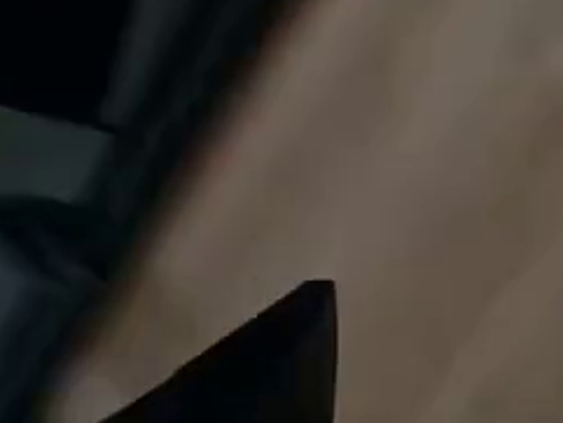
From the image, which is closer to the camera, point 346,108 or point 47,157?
point 346,108

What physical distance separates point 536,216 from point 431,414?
0.298ft

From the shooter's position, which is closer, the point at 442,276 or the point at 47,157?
the point at 442,276

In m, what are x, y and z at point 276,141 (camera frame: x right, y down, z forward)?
(-0.001, -0.034, 0.372)

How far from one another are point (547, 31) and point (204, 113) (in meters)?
0.18

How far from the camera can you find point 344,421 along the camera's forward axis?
1.080 feet

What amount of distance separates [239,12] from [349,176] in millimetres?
104

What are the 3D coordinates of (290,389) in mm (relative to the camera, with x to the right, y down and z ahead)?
(1, 19, 82)

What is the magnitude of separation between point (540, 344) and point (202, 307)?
17.8 cm

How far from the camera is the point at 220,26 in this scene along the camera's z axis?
38.7cm

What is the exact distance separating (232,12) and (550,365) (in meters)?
0.23

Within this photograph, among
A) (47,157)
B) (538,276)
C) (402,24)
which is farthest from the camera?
(47,157)

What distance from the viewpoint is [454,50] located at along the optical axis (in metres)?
0.31

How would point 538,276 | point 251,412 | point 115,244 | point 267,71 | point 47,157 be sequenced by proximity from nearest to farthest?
point 251,412 → point 538,276 → point 267,71 → point 115,244 → point 47,157

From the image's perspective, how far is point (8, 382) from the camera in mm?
453

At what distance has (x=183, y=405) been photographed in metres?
0.07

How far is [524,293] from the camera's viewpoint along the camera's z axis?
0.926 ft

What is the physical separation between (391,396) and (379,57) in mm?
149

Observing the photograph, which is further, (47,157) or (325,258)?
(47,157)

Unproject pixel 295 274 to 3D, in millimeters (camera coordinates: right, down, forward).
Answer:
(8, 29, 355)

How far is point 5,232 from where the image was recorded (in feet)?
1.45

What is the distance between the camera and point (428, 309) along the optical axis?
1.012 feet

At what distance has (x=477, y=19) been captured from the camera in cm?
30.8
